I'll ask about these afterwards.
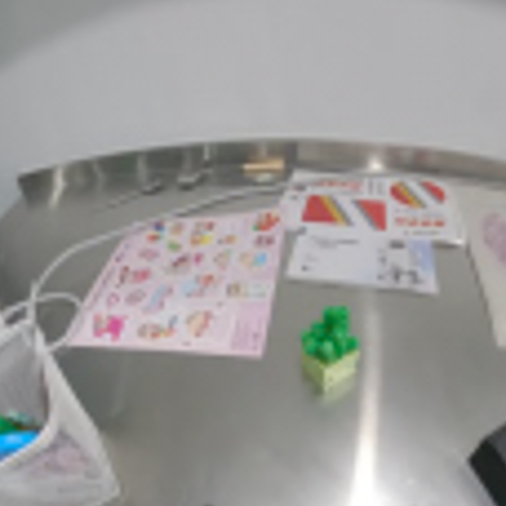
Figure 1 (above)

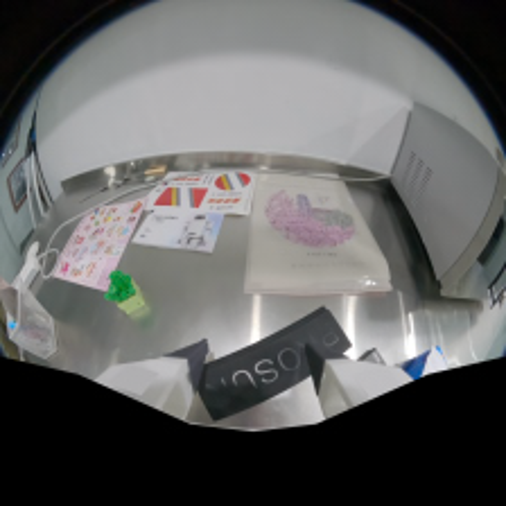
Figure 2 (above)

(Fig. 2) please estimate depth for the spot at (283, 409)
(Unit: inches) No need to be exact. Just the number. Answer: 6
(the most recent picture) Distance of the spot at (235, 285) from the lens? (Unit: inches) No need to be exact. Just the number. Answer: 10
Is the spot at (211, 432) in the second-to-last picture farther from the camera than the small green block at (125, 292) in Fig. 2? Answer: Yes.
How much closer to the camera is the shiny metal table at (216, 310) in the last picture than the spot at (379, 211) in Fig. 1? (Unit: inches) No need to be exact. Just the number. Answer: 9
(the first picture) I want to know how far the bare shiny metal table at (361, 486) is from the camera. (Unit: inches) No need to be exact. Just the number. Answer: 8
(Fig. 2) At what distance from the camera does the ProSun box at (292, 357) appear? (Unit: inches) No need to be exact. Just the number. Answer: 6
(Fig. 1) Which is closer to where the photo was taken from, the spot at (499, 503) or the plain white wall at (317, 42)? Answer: spot at (499, 503)
